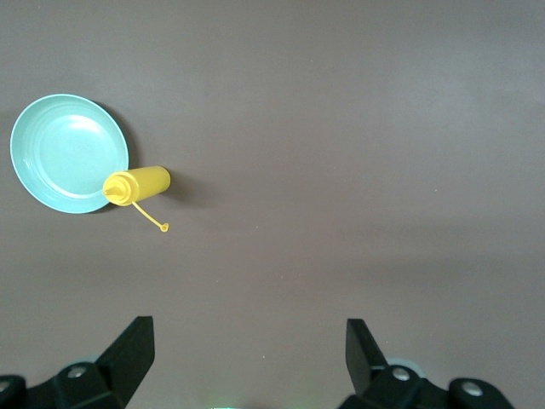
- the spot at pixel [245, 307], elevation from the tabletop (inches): 0.0
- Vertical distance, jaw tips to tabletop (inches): 16.8
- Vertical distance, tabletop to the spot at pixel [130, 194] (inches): 5.7
